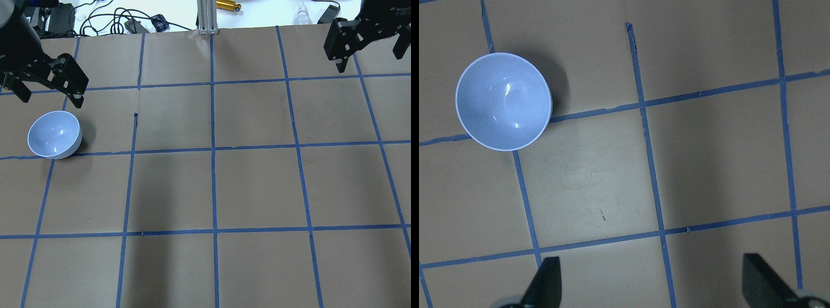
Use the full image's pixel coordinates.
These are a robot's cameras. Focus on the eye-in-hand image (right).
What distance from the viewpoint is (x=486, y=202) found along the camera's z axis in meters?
0.556

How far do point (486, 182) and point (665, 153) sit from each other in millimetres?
332

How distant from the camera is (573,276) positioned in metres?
0.573

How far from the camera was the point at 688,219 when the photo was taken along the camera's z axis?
0.547 metres

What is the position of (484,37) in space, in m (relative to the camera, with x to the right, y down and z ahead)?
(-0.244, -0.203, 0.511)

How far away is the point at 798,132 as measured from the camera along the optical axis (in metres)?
0.514

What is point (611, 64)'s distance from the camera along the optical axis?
511mm

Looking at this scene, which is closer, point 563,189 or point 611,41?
point 611,41

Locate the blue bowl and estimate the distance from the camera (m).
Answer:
[503, 102], 0.515 m

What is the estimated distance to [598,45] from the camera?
0.507 meters

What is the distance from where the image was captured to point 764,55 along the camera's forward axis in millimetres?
499

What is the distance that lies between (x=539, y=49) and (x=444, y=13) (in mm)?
174

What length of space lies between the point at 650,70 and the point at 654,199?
228mm

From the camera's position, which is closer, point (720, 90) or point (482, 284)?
point (720, 90)

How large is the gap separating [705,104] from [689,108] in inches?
1.15

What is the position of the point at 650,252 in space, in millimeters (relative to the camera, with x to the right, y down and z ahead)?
(47, 183, 559)

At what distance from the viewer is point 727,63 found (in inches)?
19.82
